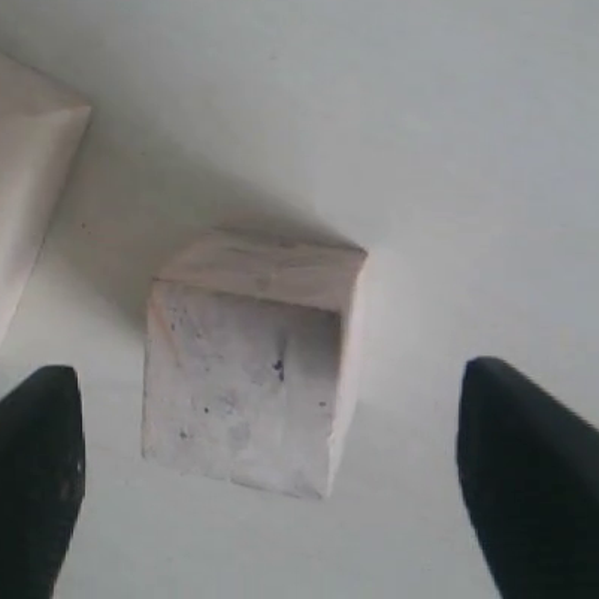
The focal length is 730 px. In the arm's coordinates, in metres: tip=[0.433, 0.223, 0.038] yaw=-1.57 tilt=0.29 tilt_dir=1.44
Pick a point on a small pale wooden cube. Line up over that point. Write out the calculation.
Small pale wooden cube: at (250, 353)
Spot straight below the gripper: (295, 366)
Offset right in the picture ≈ -0.008 m
Offset up in the picture ≈ 0.002 m
Picture right, in the arm's axes = (cos(yaw), sin(yaw)) = (cos(-1.57), sin(-1.57)) = (0.001, -1.000)
Picture up, in the arm's axes = (-sin(yaw), cos(yaw)) = (1.000, 0.001)
Move = offset right · picture right + offset up · picture up = -0.008 · (0.001, -1.000) + 0.002 · (1.000, 0.001) = (0.002, 0.008) m
New position = tip + move = (0.433, 0.223) + (0.002, 0.008) = (0.435, 0.231) m
Distance to move = √(0.002² + 0.008²) = 0.008 m
Lined up before the move (within 0.02 m)? 0.008 < 0.02, so yes
